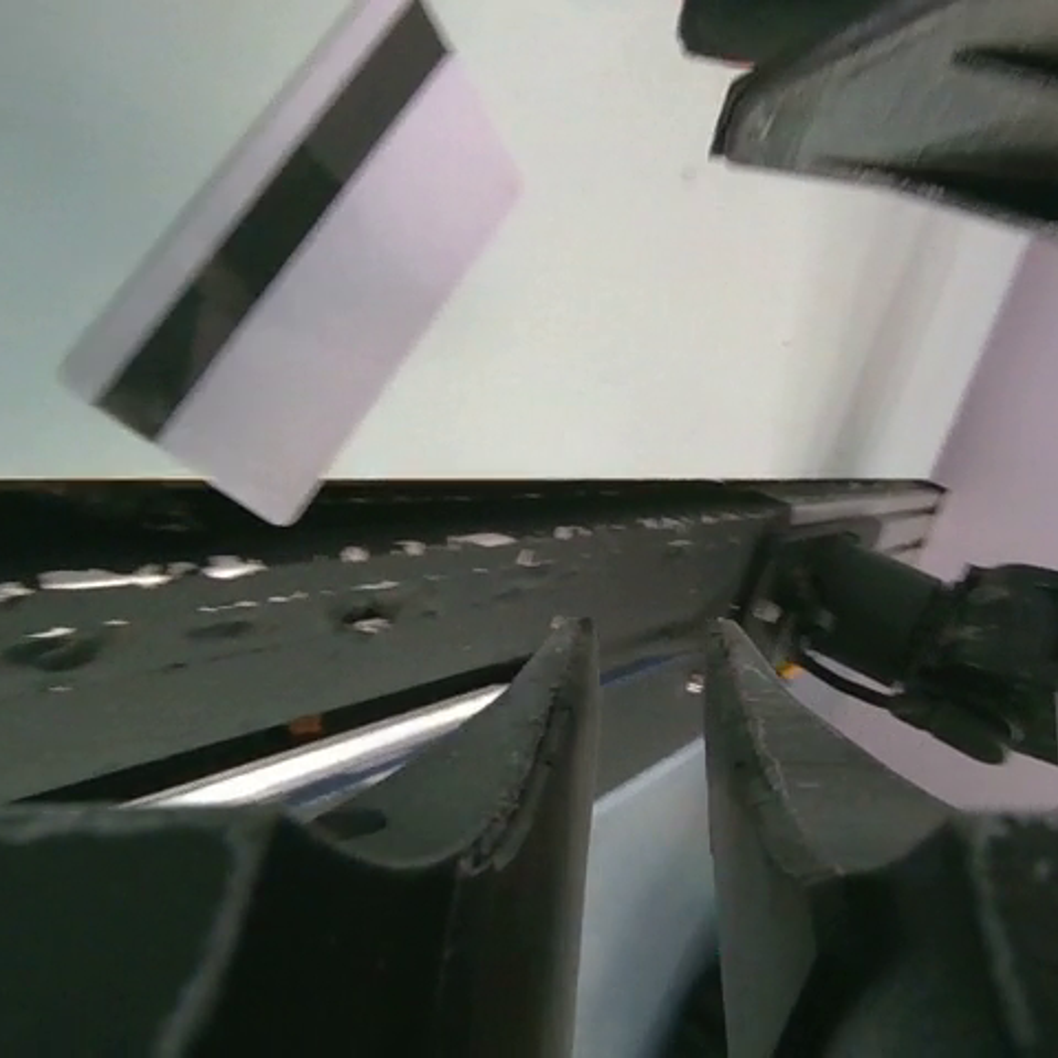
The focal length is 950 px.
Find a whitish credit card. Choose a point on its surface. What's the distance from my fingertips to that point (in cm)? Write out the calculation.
Where the fingertips would meet: at (647, 646), depth ≈ 14.9 cm
Whitish credit card: at (241, 353), depth ≈ 15.6 cm
Ahead = object depth − fingertip depth = 15.6 − 14.9 = 0.7 cm
Right of the fingertips ≈ -6.7 cm
Down from the fingertips ≈ -4.7 cm
Distance = √(ahead² + right² + down²) = √(0.7² + (-6.7)² + (-4.7)²) = 8.2 cm
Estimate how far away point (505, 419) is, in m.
0.23
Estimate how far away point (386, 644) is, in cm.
21.9
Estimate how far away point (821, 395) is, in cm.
42.2
